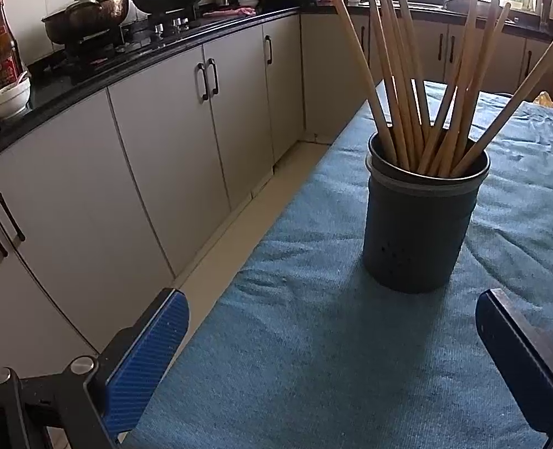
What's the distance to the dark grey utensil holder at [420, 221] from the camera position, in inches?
7.7 in
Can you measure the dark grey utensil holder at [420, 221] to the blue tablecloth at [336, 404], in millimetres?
123 mm
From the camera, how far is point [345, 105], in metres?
1.664 m
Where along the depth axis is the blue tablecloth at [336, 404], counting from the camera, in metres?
0.182 m
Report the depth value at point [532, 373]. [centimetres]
6.1 cm
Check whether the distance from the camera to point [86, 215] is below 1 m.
yep
